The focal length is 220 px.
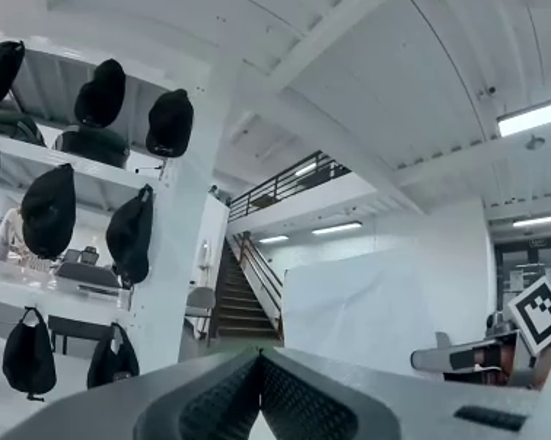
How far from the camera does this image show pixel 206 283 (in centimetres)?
298.0

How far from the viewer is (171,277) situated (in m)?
1.013

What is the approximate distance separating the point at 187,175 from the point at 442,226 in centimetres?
378.1

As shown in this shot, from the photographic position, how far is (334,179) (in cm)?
357.6

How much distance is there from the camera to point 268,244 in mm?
6071

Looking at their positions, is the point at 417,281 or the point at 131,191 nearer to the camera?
the point at 417,281

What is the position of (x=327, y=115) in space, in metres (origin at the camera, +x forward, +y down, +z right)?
(2.101, -1.037, 0.520)

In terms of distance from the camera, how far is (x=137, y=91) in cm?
72.6

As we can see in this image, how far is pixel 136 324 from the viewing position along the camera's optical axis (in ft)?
1.707

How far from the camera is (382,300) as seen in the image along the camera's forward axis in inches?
11.08

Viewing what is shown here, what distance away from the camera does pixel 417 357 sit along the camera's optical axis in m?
0.226

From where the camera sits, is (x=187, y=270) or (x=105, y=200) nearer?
(x=105, y=200)

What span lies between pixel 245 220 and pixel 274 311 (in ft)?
8.050

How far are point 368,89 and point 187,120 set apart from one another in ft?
5.604

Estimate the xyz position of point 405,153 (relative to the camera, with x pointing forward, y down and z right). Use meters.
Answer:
(2.438, -0.807, 1.555)

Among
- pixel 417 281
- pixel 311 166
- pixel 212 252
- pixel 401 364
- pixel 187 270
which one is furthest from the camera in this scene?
pixel 311 166

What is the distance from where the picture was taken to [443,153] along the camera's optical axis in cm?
227.2

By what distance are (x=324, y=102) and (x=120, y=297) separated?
7.038 ft

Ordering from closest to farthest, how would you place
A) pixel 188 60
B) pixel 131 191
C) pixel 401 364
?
1. pixel 401 364
2. pixel 131 191
3. pixel 188 60

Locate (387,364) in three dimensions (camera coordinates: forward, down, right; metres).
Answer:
(0.236, 0.183, 0.149)

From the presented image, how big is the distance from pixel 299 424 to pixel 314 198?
3.885m

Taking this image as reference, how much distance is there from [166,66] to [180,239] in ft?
4.318

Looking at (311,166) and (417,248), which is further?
(311,166)
